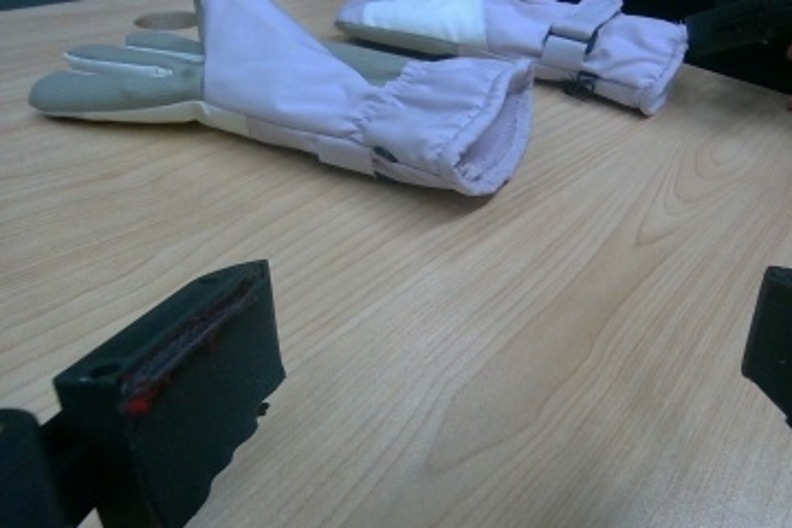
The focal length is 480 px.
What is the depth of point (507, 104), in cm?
21.5
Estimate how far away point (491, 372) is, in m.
0.15
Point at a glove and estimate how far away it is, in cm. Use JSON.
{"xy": [423, 126], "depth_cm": 19.4}
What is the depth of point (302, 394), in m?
0.14
